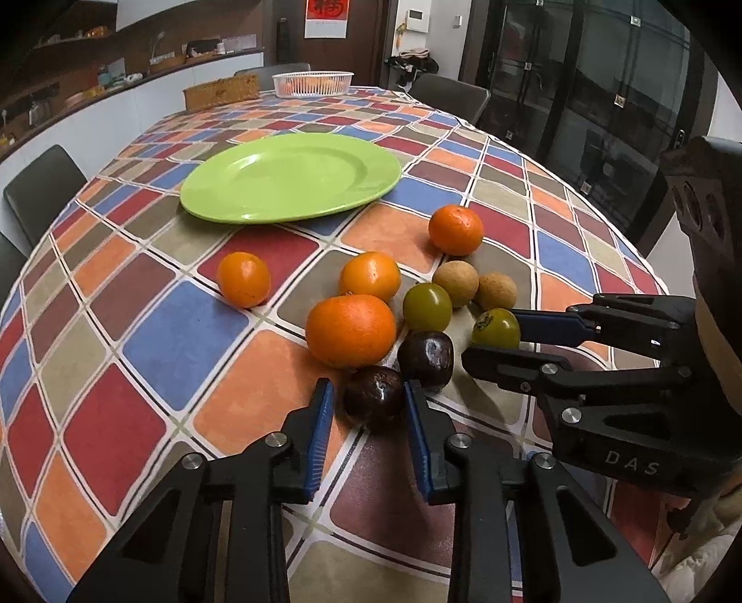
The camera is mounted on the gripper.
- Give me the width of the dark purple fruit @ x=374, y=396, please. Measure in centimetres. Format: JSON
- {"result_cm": 2.5}
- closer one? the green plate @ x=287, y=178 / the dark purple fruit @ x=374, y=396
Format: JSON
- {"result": "dark purple fruit"}
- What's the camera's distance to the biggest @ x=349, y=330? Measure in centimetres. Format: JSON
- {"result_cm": 11.3}
